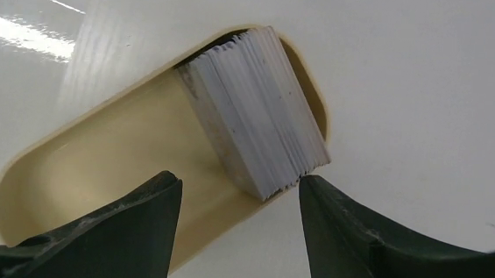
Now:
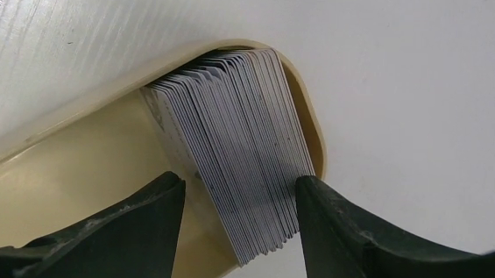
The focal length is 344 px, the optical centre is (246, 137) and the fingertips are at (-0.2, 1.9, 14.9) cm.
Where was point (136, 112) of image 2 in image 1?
[175, 88]
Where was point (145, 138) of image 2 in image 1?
[183, 108]
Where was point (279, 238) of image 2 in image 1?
[293, 177]
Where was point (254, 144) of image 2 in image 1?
[265, 101]
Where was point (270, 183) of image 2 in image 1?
[281, 131]
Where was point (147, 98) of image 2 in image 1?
[183, 75]
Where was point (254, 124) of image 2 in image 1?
[262, 84]
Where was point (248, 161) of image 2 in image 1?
[263, 117]
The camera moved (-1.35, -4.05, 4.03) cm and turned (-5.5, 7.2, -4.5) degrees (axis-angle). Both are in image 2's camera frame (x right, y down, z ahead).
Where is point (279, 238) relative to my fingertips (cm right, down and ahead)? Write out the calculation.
Match in image 1: (293, 177)
Lens distortion: small
Without the rotation = (293, 177) rotated by (5.5, -7.2, 4.5) degrees = (247, 145)
Parallax in y = 145 - 238 = -93 px
Pixels from centre = 145 - 137 = 8 px
Depth = (focal length * move down - pixels from centre * move ahead) / parallax = (344 * (-4.05) - 8 * 4.03) / (-93) = (-1393.2 - 32.24) / (-93) = -1425.44 / (-93) = 15.3 cm
Right of the camera = (x - centre x) * depth / focal length = (279 - 246) * 15.3 / 344 = 1.5 cm
Down from the camera = (y - centre y) * depth / focal length = (238 - 137) * 15.3 / 344 = 4.5 cm
From the fingertips = (right, down, depth) - fingertips = (1.5, 4.5, 15.3) - (-0.2, 1.9, 14.9) = (1.7, 2.6, 0.4) cm
Is that point where the fingertips would close? no
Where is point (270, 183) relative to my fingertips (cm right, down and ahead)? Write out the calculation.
Match in image 1: (281, 131)
Lens distortion: small
Without the rotation = (281, 131) rotated by (5.5, -7.2, 4.5) degrees = (239, 99)
Parallax in y = 99 - 183 = -84 px
Pixels from centre = 99 - 137 = -38 px
Depth = (focal length * move down - pixels from centre * move ahead) / parallax = (344 * (-4.05) - (-38) * 4.03) / (-84) = (-1393.2 - (-153.14)) / (-84) = -1240.06 / (-84) = 14.8 cm
Right of the camera = (x - centre x) * depth / focal length = (270 - 246) * 14.8 / 344 = 1.0 cm
Down from the camera = (y - centre y) * depth / focal length = (183 - 137) * 14.8 / 344 = 2.0 cm
From the fingertips = (right, down, depth) - fingertips = (1.0, 2.0, 14.8) - (-0.2, 1.9, 14.9) = (1.2, 0.1, -0.1) cm
Is that point where the fingertips would close? yes
